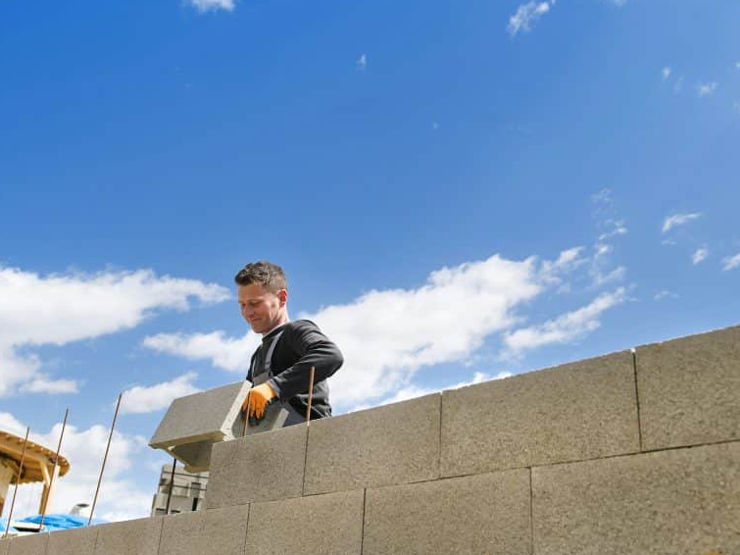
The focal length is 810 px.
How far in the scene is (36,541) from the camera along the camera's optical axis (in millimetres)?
7016

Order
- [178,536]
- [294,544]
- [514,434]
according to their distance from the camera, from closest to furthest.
[514,434] < [294,544] < [178,536]

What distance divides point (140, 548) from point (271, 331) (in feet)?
5.57

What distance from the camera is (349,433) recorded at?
438 centimetres

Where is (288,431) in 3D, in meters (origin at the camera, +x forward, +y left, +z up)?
(4.77, 0.48, -0.91)

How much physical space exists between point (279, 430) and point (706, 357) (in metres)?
2.64

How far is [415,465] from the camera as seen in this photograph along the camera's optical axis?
3962 mm

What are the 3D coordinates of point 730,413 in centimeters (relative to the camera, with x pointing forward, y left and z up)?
(291, -129, -49)

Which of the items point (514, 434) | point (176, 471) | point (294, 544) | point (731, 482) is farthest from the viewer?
point (176, 471)

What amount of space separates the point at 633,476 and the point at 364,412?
1.61m

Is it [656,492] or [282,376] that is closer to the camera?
[656,492]

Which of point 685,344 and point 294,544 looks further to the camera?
point 294,544

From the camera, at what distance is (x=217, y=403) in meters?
5.49

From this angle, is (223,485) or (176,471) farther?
(176,471)

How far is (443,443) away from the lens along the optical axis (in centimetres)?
386

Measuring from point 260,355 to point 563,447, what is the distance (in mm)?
2791

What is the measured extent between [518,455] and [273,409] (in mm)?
2247

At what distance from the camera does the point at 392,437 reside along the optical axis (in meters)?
4.13

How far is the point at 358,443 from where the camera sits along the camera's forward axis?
4.30 metres

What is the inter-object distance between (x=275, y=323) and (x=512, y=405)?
2.49 m

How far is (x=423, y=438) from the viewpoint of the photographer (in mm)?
3969

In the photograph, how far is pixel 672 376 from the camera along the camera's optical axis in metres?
3.10

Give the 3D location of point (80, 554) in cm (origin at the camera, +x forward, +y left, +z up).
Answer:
(623, 221, -212)
